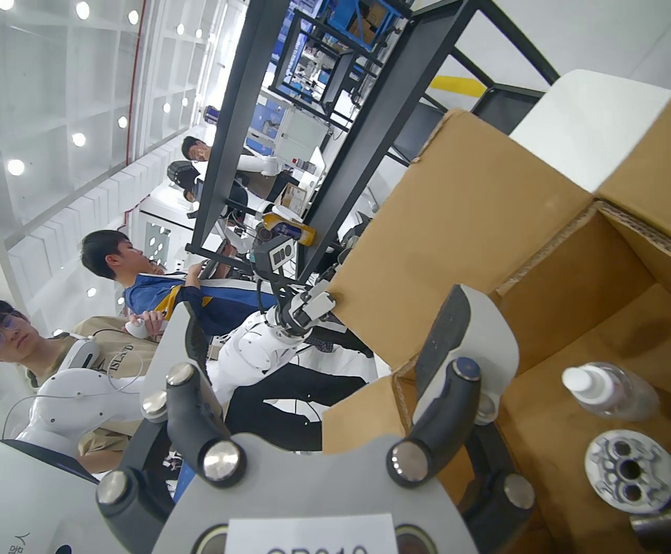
Is the point at (521, 240) in excess of 470 mm from the lens? -> no
For this image, is the camera closer to the point at (542, 263) or not, when compared with the point at (236, 4)? -> yes
Tell me the depth offset from the point at (544, 176) to the point at (581, 102). In mm, please. A rough figure will do. Just the number. -> 150
Tell me the distance from the viewpoint to the point at (527, 256). In mm, please. A rough figure will do. Just the number. -> 194
how far away is the point at (532, 289) from the camera in this shot
In mm, please. A rough figure will do. Just the number. -> 207
Based on this photo, what's the distance between the point at (532, 289) and the point at (542, 263) in mm? A rough figure will do. Just the number. -> 27
how far is it the point at (527, 256) to the point at (544, 176)
In mm, please. A rough figure will do. Just the number. -> 61
